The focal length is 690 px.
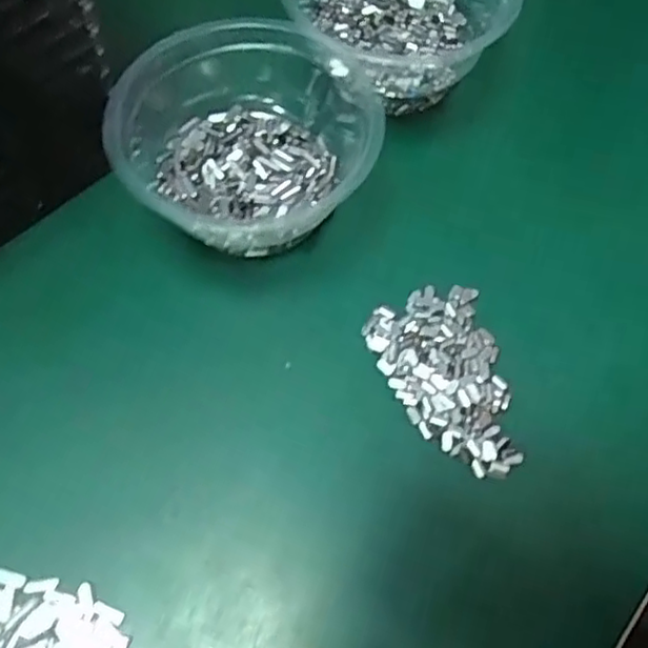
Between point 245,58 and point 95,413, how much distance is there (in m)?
0.176

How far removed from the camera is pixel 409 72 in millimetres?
338

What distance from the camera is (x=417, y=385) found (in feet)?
0.942

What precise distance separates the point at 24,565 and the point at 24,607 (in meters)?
0.060

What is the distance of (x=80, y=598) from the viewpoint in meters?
0.249

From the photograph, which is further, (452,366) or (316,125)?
(316,125)

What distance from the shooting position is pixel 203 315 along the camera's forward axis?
1.048 ft

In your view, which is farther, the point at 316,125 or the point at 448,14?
the point at 448,14

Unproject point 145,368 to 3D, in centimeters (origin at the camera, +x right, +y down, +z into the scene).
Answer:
(-8.3, 2.1, 32.2)

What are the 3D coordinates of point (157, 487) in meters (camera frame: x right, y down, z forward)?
(-0.076, 0.075, 0.318)

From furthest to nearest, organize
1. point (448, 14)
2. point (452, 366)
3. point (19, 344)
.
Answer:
point (448, 14) → point (19, 344) → point (452, 366)

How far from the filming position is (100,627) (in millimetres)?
245

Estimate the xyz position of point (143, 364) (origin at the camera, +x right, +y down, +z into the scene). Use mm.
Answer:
(-83, 19, 322)

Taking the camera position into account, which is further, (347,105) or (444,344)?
(347,105)

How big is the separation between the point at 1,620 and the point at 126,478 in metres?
0.083

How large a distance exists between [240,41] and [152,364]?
151 millimetres

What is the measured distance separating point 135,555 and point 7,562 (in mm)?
54

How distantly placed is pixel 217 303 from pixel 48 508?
11.9cm

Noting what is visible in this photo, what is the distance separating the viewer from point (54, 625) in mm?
245

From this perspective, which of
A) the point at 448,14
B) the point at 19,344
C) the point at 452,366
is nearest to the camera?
the point at 452,366

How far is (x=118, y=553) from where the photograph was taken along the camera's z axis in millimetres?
307

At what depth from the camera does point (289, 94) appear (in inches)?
12.70

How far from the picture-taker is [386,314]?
0.301 meters
